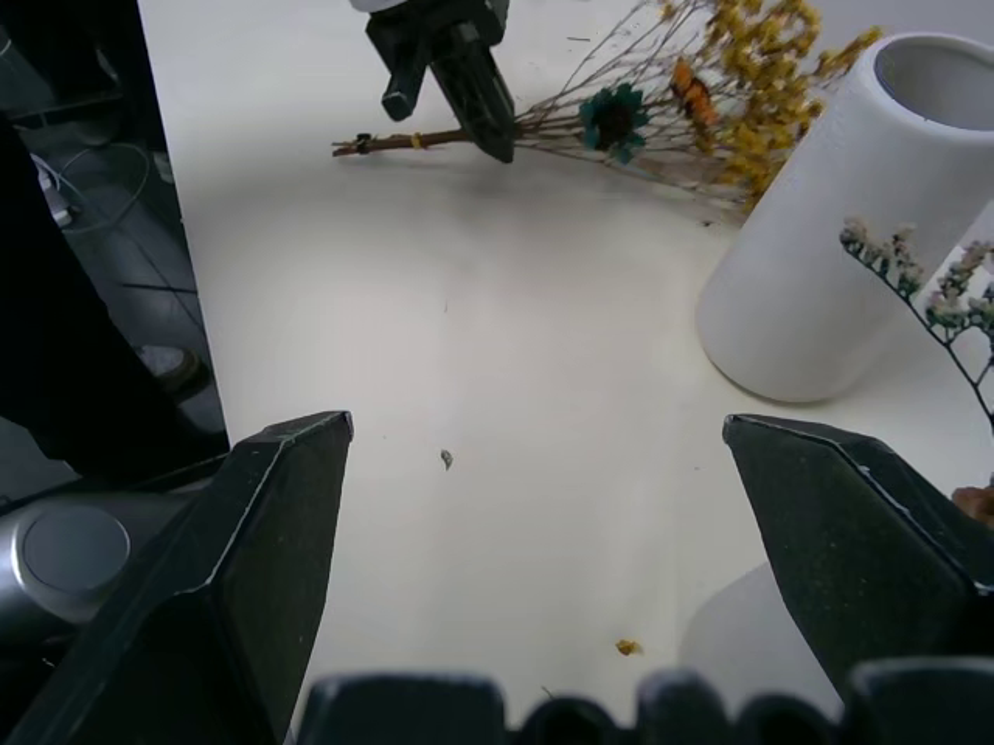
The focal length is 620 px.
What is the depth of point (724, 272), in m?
0.280
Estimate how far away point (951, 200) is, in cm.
19.3
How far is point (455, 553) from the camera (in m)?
0.249
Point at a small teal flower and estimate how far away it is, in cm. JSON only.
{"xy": [615, 114], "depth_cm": 32.8}
